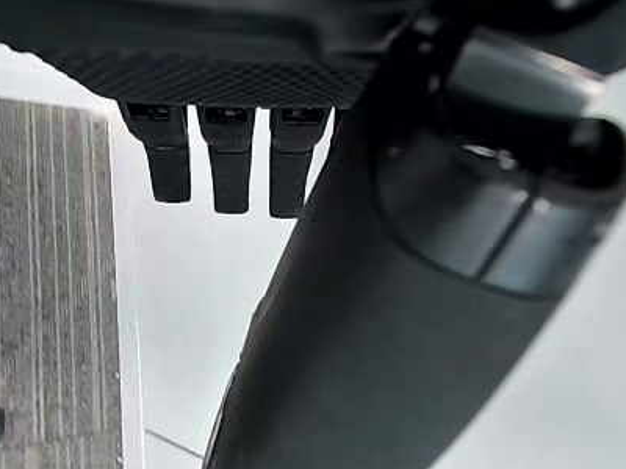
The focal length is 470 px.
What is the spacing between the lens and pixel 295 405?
0.065m

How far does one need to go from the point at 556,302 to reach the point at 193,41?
0.052m

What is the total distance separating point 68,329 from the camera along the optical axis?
1.867 feet

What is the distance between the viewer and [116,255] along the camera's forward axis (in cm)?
60.8

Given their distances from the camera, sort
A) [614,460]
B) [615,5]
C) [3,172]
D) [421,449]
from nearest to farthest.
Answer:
1. [615,5]
2. [421,449]
3. [614,460]
4. [3,172]

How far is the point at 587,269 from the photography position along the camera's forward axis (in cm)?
14.4

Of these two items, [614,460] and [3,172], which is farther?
[3,172]

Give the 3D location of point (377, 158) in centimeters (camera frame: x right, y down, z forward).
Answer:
(0.7, -0.8, 5.2)

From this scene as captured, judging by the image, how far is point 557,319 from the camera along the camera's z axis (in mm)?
150

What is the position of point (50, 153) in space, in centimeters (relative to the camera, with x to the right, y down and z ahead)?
(-34.8, -10.8, 59.4)

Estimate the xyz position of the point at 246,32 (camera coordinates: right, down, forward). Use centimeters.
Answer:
(-0.7, -2.2, 5.2)

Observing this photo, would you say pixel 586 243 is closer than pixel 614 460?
Yes

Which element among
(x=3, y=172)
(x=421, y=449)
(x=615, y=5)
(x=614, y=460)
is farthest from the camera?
(x=3, y=172)

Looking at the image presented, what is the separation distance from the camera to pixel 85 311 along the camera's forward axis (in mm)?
584

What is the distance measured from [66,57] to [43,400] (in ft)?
1.997

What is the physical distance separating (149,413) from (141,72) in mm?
512

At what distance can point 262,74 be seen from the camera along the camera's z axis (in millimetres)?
70

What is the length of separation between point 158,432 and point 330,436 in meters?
0.477

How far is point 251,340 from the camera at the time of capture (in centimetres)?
7.3

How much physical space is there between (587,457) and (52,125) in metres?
0.661

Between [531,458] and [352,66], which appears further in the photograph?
[531,458]

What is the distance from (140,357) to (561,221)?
1.786 ft

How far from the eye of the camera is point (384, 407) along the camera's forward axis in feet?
0.209
